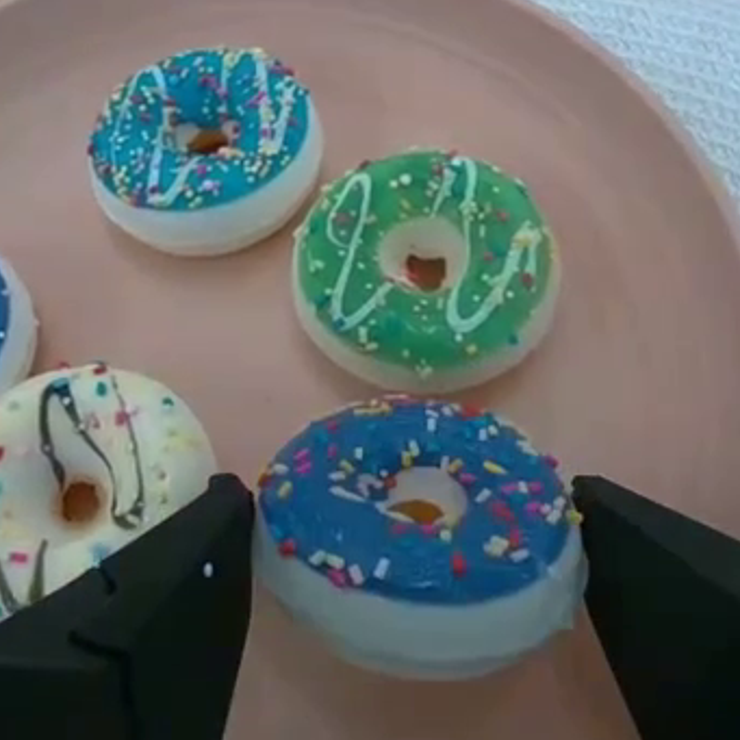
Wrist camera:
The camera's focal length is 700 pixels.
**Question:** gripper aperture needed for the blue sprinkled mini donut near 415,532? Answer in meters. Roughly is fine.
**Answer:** 0.05 m

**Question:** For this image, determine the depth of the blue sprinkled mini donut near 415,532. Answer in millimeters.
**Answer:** 95 mm

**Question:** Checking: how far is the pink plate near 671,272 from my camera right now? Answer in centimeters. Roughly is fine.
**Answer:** 12 cm

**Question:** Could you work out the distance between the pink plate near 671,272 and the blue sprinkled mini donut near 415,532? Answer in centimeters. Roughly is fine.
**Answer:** 7 cm

